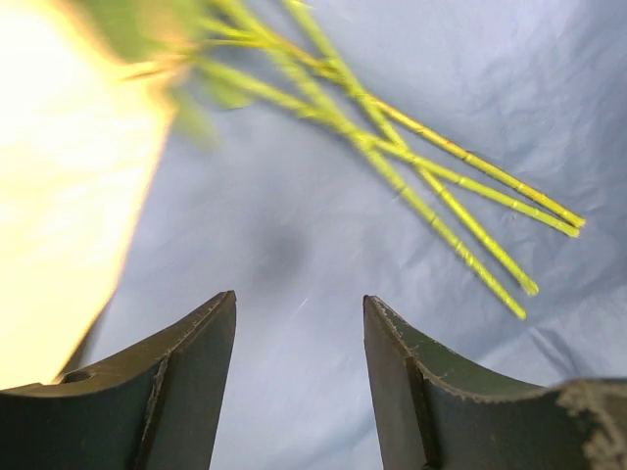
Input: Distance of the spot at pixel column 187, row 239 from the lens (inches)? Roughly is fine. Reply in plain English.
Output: In this image, the depth of the spot at pixel column 187, row 239 is roughly 8 inches.
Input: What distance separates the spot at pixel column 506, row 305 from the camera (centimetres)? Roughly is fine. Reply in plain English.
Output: Measured from the camera, the spot at pixel column 506, row 305 is 24 centimetres away.
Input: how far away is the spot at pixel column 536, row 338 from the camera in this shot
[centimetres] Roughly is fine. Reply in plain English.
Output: The distance from the camera to the spot at pixel column 536, row 338 is 25 centimetres.
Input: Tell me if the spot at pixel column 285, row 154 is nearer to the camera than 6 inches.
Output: no
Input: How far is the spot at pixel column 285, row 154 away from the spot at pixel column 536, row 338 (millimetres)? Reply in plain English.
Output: The distance from the spot at pixel column 285, row 154 to the spot at pixel column 536, row 338 is 204 millimetres.
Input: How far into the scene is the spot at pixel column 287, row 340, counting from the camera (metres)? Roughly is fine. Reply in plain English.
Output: The camera is separated from the spot at pixel column 287, row 340 by 0.22 metres.
